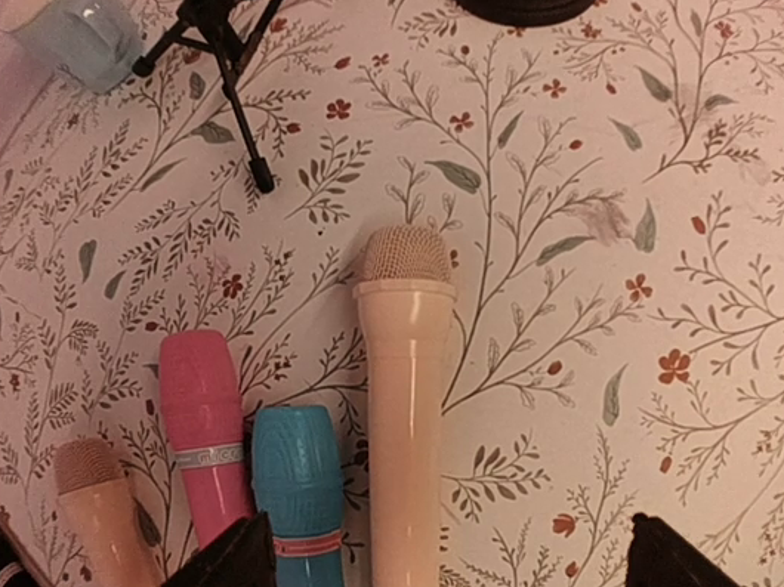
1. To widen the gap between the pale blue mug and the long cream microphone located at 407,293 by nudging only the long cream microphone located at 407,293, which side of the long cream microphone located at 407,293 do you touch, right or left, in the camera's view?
Left.
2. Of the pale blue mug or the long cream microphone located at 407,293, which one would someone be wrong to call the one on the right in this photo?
The pale blue mug.
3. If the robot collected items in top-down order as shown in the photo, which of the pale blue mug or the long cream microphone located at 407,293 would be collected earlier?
The pale blue mug.
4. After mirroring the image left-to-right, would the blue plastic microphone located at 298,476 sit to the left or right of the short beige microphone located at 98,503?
Left.
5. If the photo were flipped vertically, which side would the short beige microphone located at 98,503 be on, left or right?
Left.
